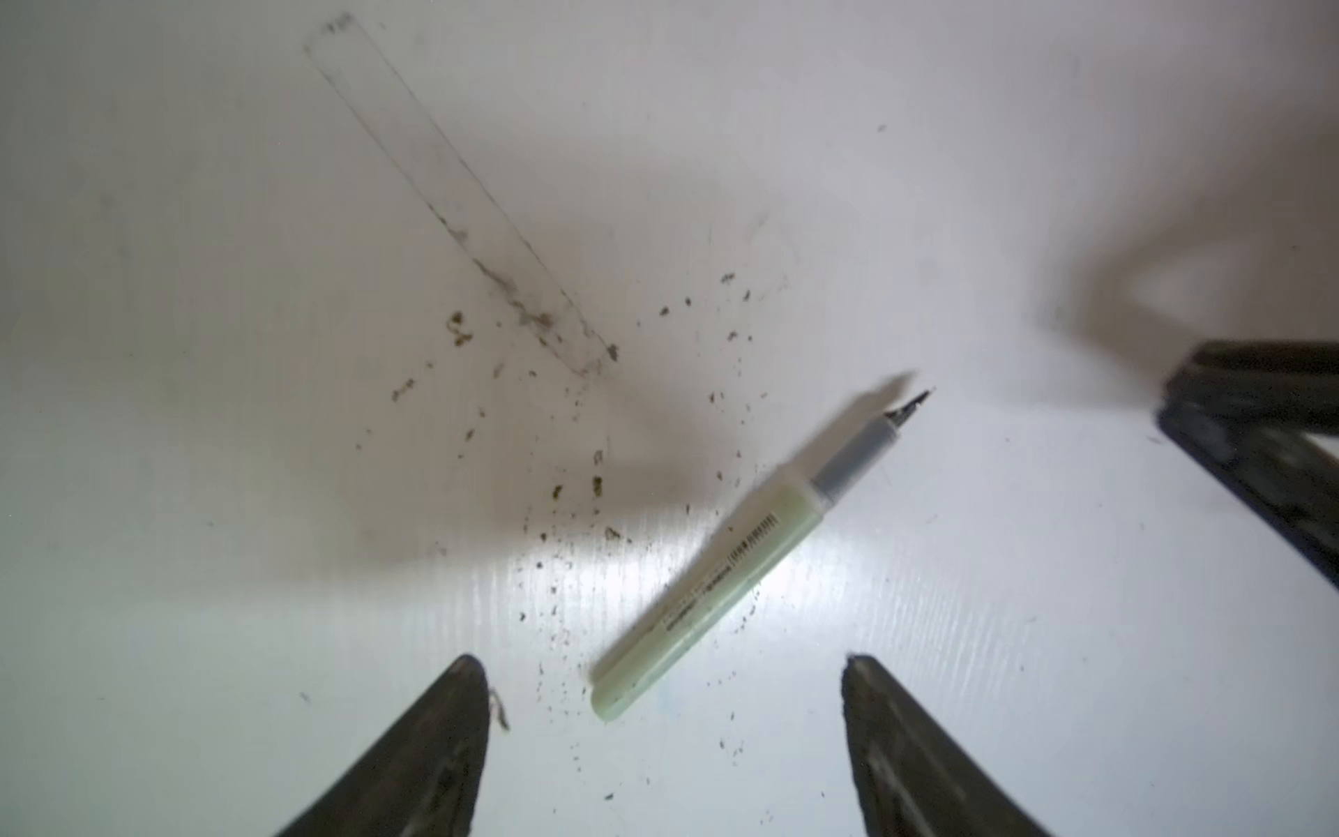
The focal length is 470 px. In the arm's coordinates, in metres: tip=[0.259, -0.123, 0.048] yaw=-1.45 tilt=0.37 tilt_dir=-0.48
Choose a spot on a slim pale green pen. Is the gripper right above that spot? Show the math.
Slim pale green pen: pixel (727, 573)
Where the gripper would land: (640, 588)
Offset right in the image ≈ 0.025 m
Offset up in the image ≈ 0.002 m
Image right, in the arm's axes = (cos(yaw), sin(yaw)) = (cos(-1.45), sin(-1.45)) = (0.121, -0.993)
Image up, in the arm's axes = (-sin(yaw), cos(yaw)) = (0.993, 0.121)
Move = offset right × image right + offset up × image up = 0.025 × (0.121, -0.993) + 0.002 × (0.993, 0.121) = (0.005, -0.025) m
Target = tip + move = (0.259, -0.123) + (0.005, -0.025) = (0.264, -0.148) m
Distance to move = √(0.005² + (-0.025)²) = 0.025 m
Lined up (within 0.02 m)? 0.025 ≥ 0.02, so no
